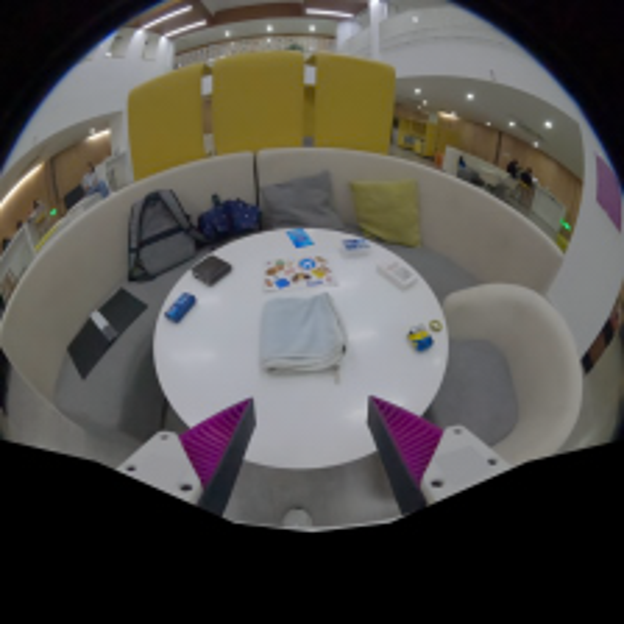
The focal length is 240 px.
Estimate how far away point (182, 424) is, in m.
1.010
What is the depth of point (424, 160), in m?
5.497
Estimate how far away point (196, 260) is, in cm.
119.4
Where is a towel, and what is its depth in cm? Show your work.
Location: (302, 335)
Opposite edges: (263, 331), (344, 331)
Size in the image = 344 - 263 = 81 px
True size ~ 18.8 cm
Distance from the camera = focal length * true size / size in the image = 240 * 18.8 / 81 = 55.7 cm
